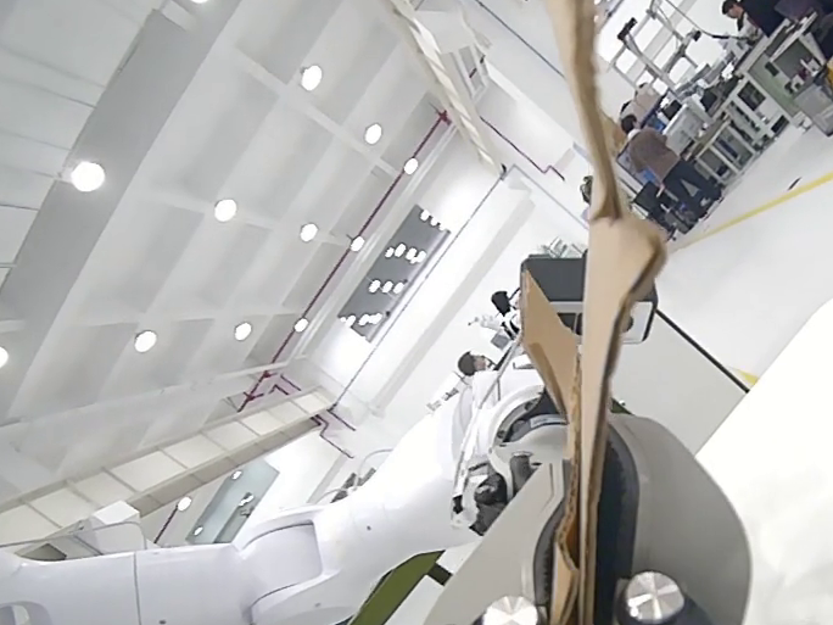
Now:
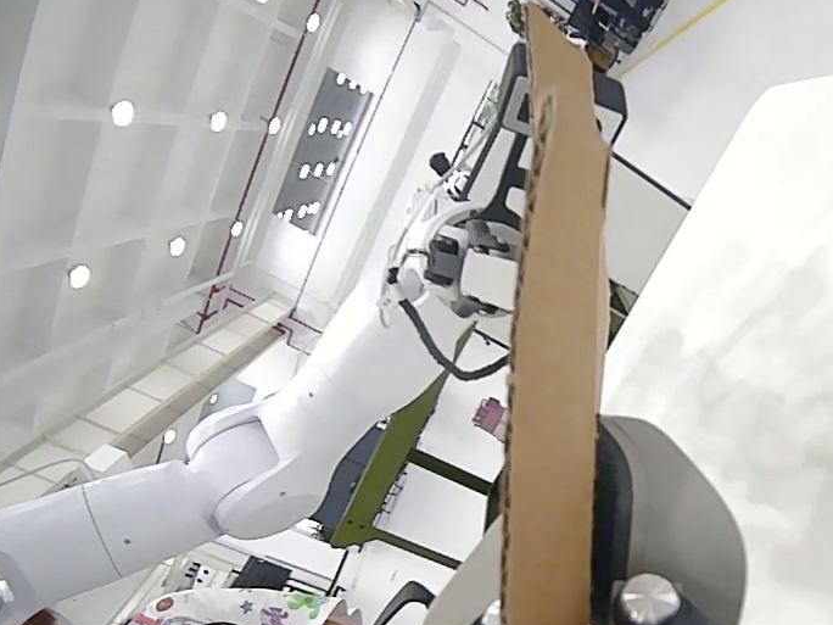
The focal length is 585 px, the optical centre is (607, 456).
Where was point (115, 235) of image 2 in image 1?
[188, 311]
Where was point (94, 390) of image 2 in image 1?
[126, 447]
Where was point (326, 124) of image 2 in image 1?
[403, 250]
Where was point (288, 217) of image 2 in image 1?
[349, 322]
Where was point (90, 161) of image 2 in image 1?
[185, 244]
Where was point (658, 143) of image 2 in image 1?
[704, 312]
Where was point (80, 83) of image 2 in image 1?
[194, 177]
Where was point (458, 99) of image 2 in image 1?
[525, 248]
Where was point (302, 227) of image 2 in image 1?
[360, 333]
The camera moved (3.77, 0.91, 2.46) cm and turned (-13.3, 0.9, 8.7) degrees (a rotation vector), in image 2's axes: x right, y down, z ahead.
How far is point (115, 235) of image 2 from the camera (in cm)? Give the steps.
Match in image 1: (188, 311)
Lens distortion: too large to triangulate
Depth ≈ 491.9 cm
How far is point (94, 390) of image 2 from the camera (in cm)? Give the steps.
Match in image 1: (126, 447)
Lens distortion: too large to triangulate
Depth ≈ 538.8 cm
